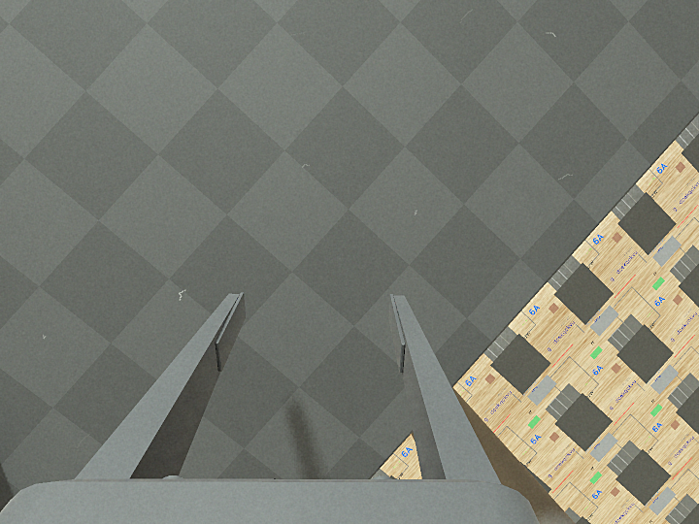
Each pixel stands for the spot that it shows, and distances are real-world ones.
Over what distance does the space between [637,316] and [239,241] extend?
1.182 metres

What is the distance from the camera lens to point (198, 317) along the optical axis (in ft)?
0.663

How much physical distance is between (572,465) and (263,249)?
47.43 inches

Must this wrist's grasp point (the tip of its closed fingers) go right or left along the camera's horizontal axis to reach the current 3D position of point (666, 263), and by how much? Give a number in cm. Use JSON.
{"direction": "right", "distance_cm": 81.5}

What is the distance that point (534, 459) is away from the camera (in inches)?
42.49

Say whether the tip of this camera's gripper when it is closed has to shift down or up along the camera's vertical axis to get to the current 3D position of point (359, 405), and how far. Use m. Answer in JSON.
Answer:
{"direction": "down", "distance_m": 0.054}

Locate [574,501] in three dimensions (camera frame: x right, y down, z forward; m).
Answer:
(0.585, 0.623, 1.100)

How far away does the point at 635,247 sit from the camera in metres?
1.057

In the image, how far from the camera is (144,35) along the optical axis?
18.9cm

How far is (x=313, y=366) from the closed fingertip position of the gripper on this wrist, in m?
0.047

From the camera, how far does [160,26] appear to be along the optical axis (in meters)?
0.190

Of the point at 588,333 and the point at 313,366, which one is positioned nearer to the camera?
the point at 313,366

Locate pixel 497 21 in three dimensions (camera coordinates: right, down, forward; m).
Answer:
(0.071, -0.116, 0.204)

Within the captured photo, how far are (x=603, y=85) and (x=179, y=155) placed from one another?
0.210 m

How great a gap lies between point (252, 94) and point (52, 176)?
0.319 ft

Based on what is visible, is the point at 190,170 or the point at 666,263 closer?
the point at 190,170

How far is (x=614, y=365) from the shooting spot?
1.079m

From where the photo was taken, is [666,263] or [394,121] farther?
[666,263]

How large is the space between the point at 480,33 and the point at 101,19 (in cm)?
17.4

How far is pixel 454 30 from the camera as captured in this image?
0.202 metres

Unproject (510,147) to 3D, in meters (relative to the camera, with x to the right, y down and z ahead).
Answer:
(0.080, -0.057, 0.210)

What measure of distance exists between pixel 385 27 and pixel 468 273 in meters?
0.125

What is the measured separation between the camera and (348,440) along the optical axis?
0.214m

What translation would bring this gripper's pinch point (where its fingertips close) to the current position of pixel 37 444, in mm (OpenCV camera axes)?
(-134, 68, 24)

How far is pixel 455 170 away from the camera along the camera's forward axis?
20.8 centimetres
